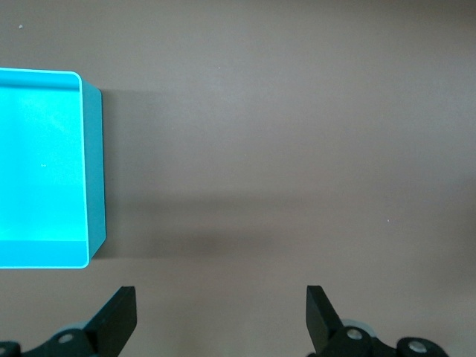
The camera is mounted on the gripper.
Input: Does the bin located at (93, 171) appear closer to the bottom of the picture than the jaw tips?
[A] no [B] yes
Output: A
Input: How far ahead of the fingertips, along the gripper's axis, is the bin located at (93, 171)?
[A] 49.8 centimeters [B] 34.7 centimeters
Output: B
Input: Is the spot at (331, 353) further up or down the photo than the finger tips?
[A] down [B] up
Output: A
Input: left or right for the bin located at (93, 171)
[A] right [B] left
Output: B
